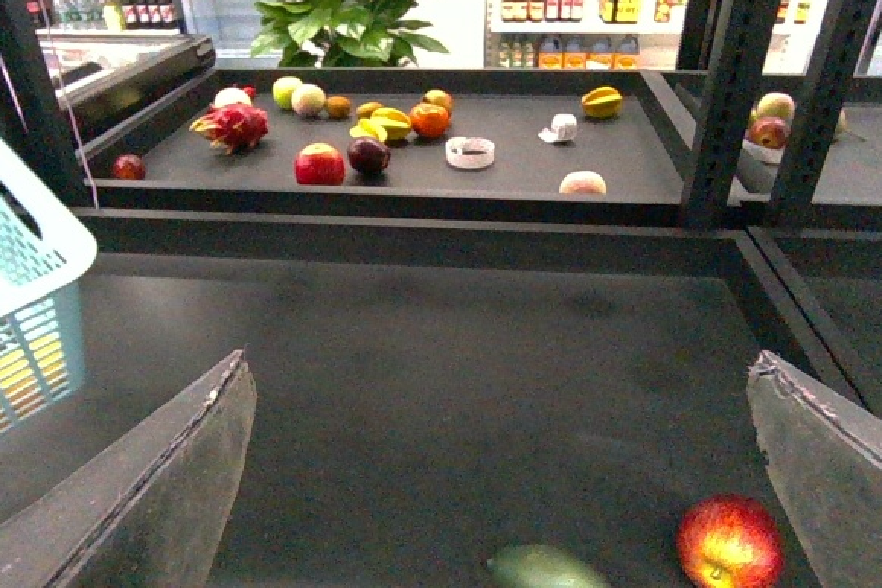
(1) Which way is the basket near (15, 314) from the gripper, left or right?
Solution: left
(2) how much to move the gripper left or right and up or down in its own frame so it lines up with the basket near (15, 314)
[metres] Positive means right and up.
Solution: (-0.306, -0.193)
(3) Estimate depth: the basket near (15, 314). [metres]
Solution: 0.422
